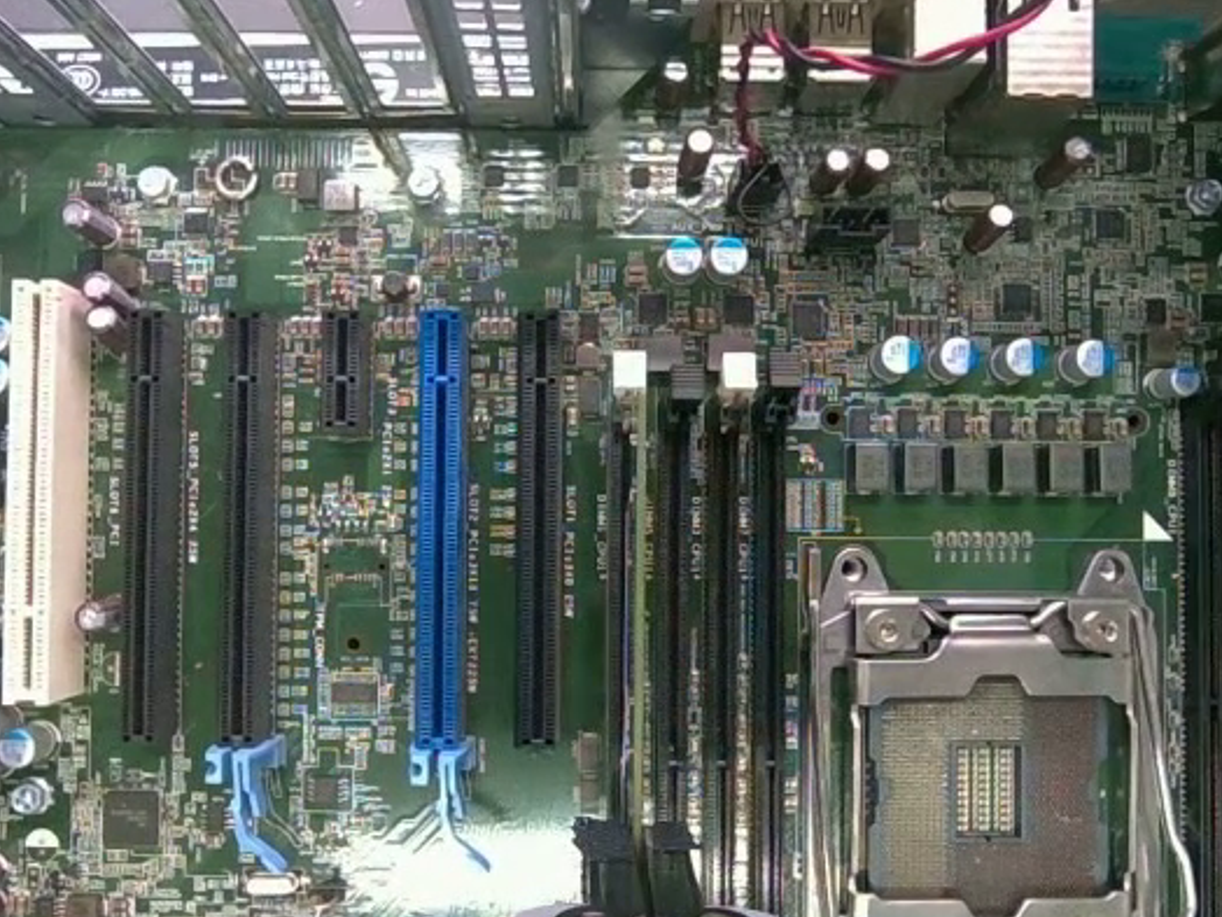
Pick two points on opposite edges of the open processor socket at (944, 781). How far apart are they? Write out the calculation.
True size ≈ 7.9 cm
Edge pixels: (805, 780), (1169, 784)
Apparent size = √((1169 - 805)² + (784 - 780)²) = 364 px
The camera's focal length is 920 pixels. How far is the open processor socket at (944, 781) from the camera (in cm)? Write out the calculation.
Depth = focal length × true size / apparent size = 920 × 7.9 / 364 = 20.0 cm
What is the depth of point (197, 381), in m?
0.201
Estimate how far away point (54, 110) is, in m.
0.196
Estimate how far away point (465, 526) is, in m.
0.199
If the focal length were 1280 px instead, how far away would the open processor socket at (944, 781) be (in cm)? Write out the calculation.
Depth = focal length × true size / apparent size = 1280 × 7.9 / 364 = 27.8 cm
